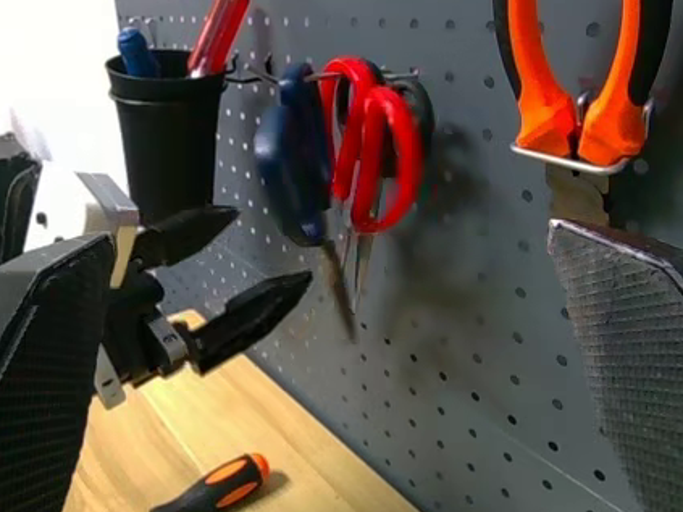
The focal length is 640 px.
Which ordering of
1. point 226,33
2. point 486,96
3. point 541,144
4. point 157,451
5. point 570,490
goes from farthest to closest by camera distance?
point 157,451 → point 226,33 → point 570,490 → point 486,96 → point 541,144

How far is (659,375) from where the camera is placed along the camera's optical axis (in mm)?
82

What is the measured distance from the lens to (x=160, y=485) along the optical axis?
1.474 feet

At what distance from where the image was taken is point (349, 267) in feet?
1.402

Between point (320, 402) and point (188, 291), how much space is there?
0.251 metres

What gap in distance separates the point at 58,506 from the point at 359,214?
0.260 metres

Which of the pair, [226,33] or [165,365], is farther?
[226,33]

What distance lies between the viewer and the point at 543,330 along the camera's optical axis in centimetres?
31.3

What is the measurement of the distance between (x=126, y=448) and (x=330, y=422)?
0.524 feet

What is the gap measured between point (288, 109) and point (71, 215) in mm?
107

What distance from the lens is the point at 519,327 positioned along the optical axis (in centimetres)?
32.4

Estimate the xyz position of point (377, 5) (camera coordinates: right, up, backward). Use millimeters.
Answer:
(19, 132, -328)

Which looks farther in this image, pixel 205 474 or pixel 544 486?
pixel 205 474

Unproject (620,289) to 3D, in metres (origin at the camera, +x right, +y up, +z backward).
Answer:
(0.037, -0.004, -0.090)

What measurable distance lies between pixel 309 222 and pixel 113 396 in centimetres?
12.3

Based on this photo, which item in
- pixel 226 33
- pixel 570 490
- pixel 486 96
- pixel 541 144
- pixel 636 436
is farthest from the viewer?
pixel 226 33

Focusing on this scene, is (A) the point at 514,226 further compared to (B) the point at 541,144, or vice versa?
(A) the point at 514,226

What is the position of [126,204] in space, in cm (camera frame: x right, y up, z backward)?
(-8.3, 2.0, -24.0)

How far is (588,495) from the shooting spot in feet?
1.069

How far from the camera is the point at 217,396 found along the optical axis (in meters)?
0.551

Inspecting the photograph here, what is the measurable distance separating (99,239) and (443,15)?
247 millimetres

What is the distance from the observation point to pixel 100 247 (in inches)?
3.64

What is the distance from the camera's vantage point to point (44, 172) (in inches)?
9.69
